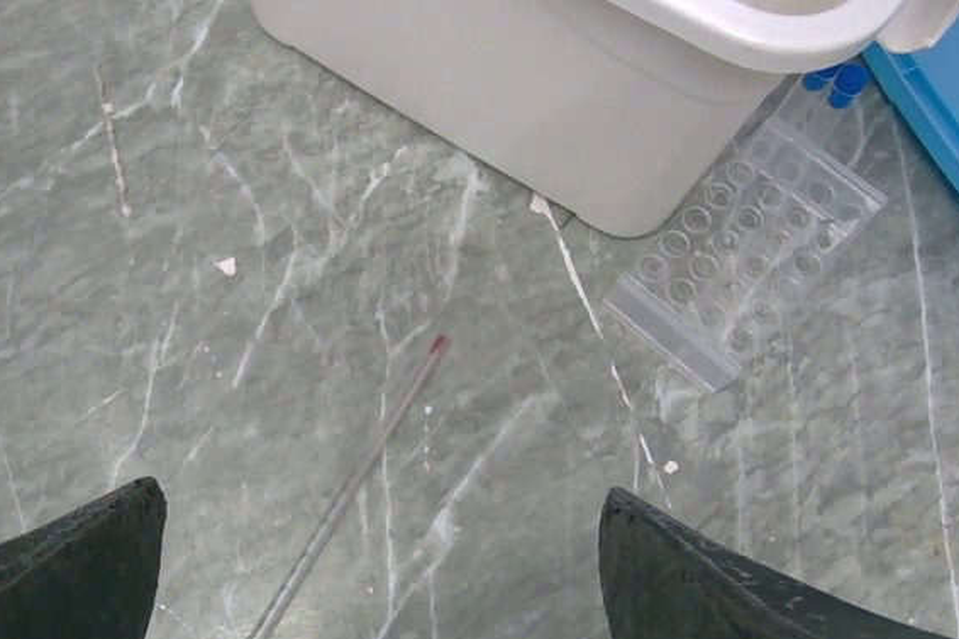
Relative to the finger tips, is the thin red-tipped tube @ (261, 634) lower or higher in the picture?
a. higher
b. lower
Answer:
b
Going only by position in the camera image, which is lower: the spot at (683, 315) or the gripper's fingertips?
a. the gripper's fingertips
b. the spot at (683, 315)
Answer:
a
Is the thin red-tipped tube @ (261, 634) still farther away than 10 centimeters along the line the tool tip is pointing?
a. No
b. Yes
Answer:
a
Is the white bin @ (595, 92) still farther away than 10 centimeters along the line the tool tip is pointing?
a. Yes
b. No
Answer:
a
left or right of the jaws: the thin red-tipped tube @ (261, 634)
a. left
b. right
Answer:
a
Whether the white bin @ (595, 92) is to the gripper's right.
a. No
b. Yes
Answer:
b
